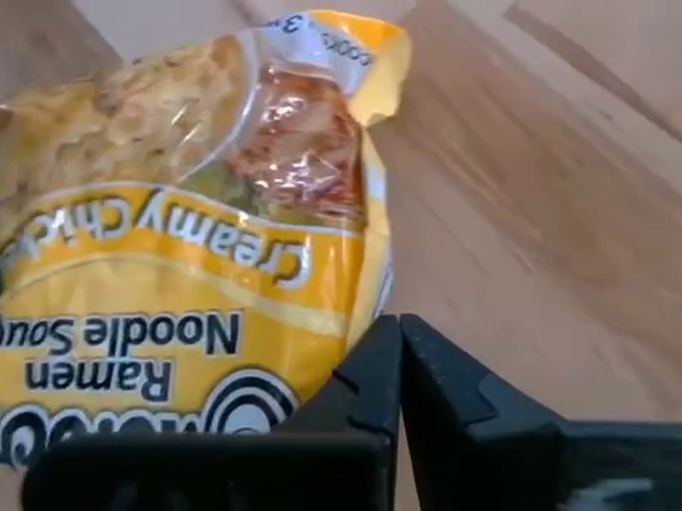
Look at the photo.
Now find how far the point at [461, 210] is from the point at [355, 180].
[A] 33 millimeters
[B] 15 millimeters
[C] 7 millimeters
A
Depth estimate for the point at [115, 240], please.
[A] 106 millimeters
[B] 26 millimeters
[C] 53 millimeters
A
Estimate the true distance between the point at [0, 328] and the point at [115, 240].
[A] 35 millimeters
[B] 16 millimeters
A
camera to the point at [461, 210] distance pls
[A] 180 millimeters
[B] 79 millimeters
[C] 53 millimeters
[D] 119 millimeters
D
